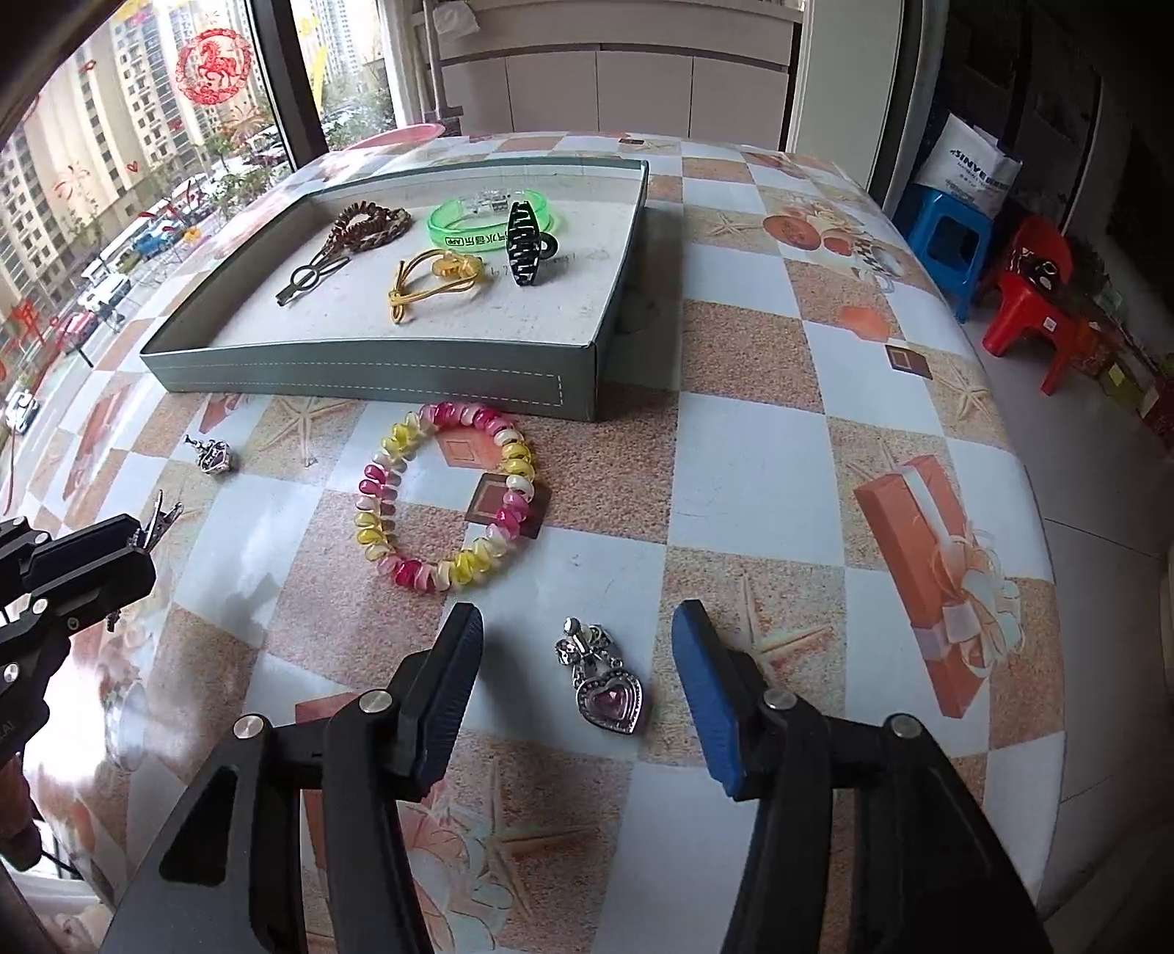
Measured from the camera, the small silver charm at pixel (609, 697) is 12 centimeters away.
